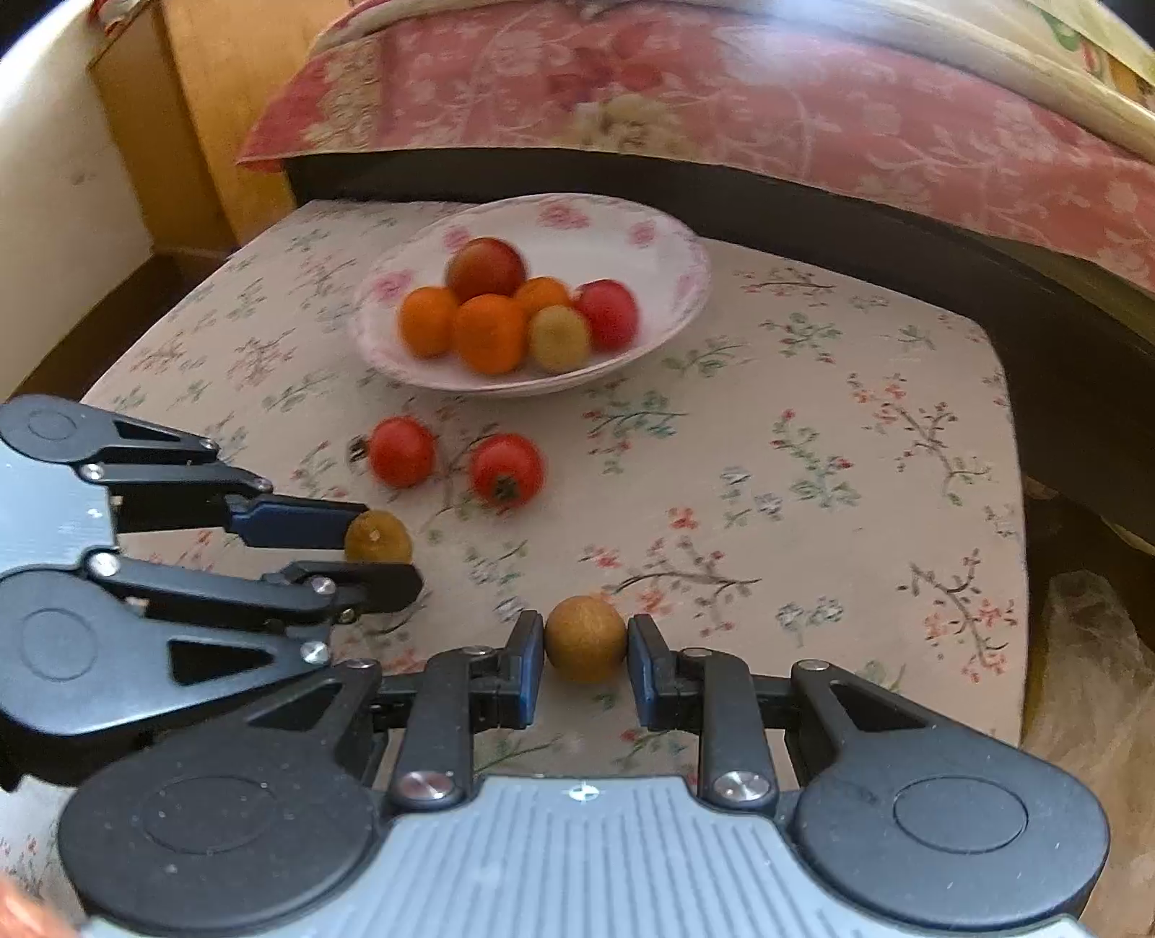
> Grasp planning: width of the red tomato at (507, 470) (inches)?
1.1 inches, roughly.
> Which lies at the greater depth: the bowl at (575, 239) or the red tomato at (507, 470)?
The farther one is the bowl.
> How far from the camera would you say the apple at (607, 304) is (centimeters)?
I'd estimate 22.6 centimeters.
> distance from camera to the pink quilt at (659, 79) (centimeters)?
The camera is 25.0 centimeters from the pink quilt at (659, 79).
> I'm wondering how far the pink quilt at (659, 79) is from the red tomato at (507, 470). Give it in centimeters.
Around 26.2 centimeters.
